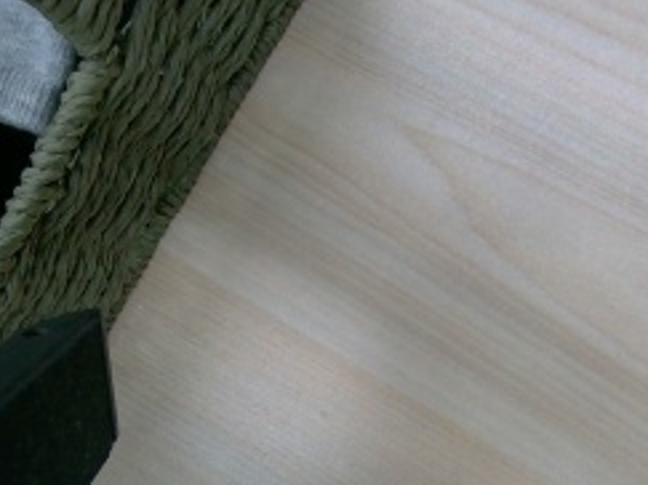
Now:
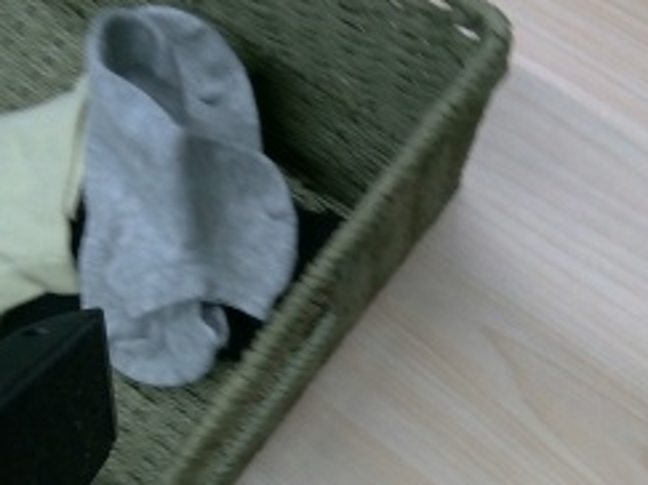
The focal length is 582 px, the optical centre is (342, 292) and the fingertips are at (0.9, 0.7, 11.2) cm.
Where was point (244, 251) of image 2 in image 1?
out of view
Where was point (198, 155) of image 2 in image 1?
out of view
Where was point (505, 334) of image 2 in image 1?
[437, 134]
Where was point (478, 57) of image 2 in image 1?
out of view
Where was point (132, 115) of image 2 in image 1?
out of view
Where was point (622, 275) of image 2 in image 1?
[608, 20]
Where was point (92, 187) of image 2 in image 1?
out of view
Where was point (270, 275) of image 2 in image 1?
[41, 58]
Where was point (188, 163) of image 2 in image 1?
out of view
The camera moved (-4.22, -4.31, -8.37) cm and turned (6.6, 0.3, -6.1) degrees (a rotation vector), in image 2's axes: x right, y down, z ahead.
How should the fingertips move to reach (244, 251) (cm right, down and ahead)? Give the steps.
Same point in image 1: out of view, so can't triangulate
Depth by eye: about 23.7 cm
Right of the camera = (x - centre x) * depth / focal length = (244 - 342) * 23.7 / 582 = -4.0 cm
Down from the camera = (y - centre y) * depth / focal length = (251 - 292) * 23.7 / 582 = -1.7 cm
From the fingertips = (right, down, depth) - fingertips = (-4.0, -1.7, 23.7) - (0.9, 0.7, 11.2) = (-4.9, -2.4, 12.5) cm
Between the fingers? no
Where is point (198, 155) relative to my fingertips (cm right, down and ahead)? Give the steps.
Same point in image 1: out of view, so can't triangulate
Depth by eye: about 22.5 cm
Right of the camera = (x - centre x) * depth / focal length = (198 - 342) * 22.5 / 582 = -5.6 cm
Down from the camera = (y - centre y) * depth / focal length = (155 - 292) * 22.5 / 582 = -5.3 cm
From the fingertips = (right, down, depth) - fingertips = (-5.6, -5.3, 22.5) - (0.9, 0.7, 11.2) = (-6.5, -6.0, 11.3) cm
Between the fingers? no
